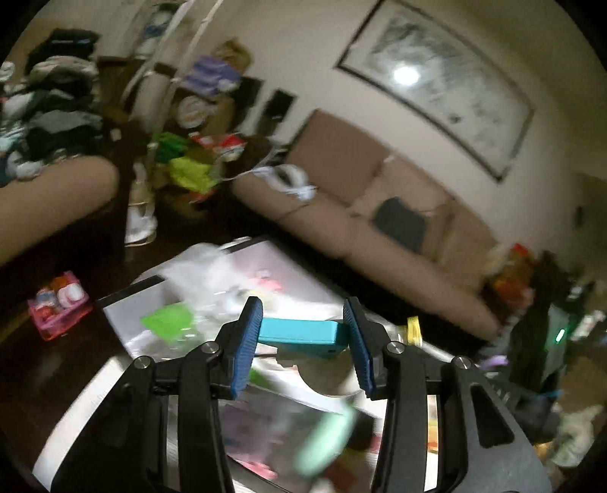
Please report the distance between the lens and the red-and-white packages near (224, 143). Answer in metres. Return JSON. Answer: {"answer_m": 1.244}
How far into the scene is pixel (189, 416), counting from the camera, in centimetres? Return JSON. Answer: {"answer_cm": 4.8}
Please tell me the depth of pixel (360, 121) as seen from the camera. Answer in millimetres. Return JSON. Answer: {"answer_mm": 1506}
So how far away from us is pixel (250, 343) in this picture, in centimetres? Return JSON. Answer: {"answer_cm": 9.5}
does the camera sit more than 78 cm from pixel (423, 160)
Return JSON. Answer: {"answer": true}
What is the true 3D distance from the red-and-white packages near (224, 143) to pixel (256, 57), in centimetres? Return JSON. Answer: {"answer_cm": 92.2}
